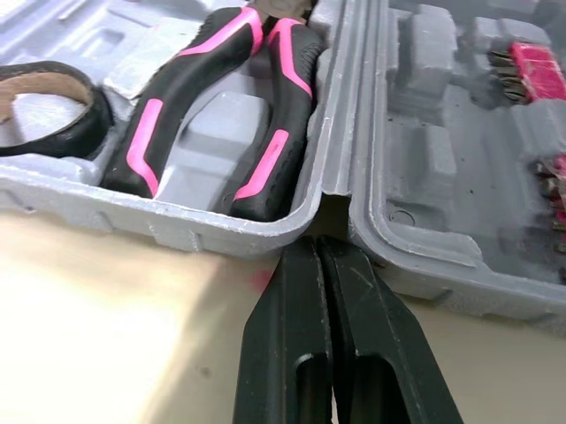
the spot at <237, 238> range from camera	8cm
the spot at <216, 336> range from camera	9cm
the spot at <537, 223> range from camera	11cm
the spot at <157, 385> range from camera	8cm
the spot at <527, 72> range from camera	14cm
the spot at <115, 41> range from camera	15cm
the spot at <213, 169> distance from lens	11cm
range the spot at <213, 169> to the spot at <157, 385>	6cm
